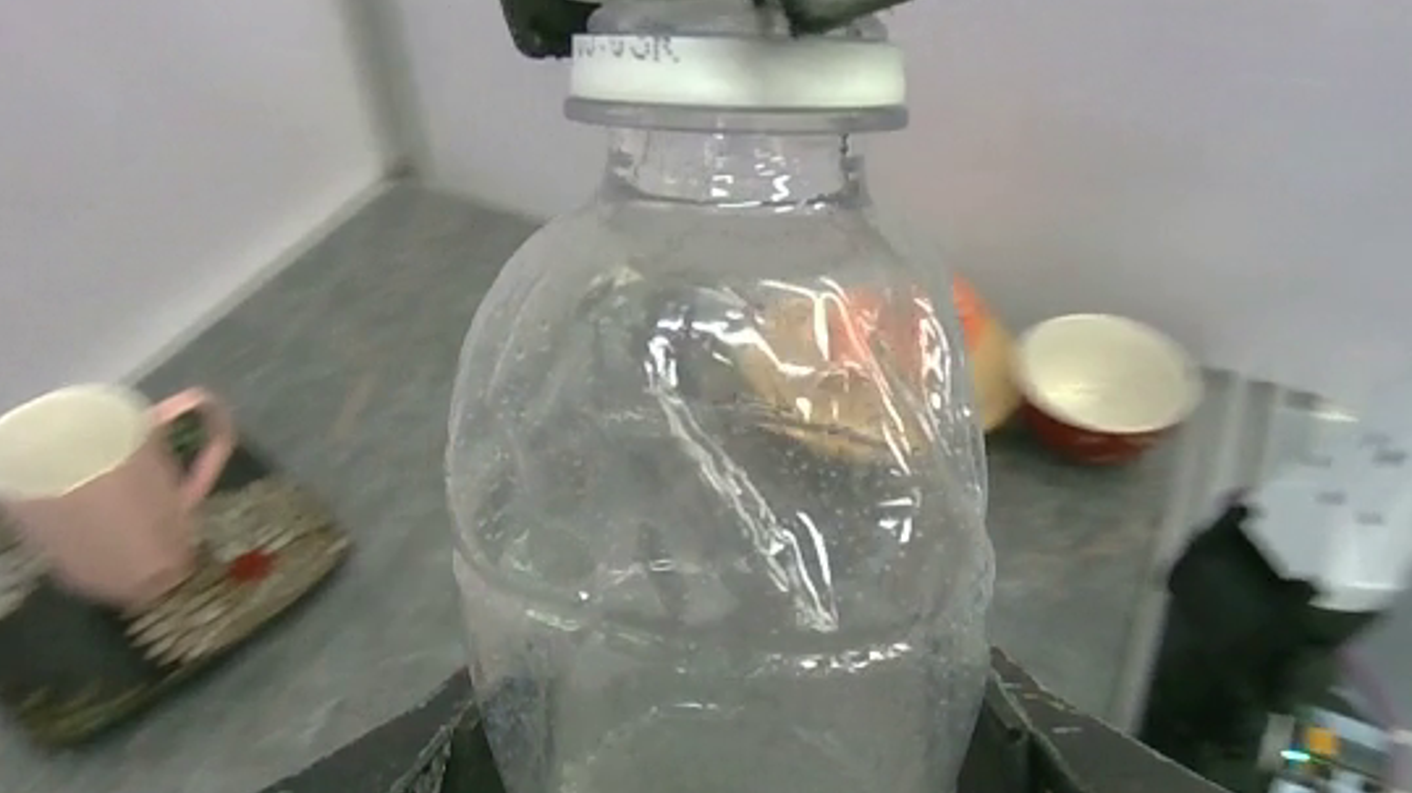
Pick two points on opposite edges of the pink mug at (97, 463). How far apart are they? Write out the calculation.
Actual span ≈ 10.8 cm
Endpoints: (58, 574), (124, 389)
Span in the image = √((124 − 58)² + (574 − 389)²) = 196 px
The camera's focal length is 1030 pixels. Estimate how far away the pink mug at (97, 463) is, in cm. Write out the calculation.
Depth = focal length × actual span / span in the image = 1030 × 10.8 / 196 = 56.8 cm
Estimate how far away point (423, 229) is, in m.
0.872
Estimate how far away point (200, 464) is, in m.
0.607
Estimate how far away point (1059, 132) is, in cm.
69.9
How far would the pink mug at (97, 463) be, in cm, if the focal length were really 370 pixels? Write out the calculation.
Depth = focal length × actual span / span in the image = 370 × 10.8 / 196 = 20.4 cm
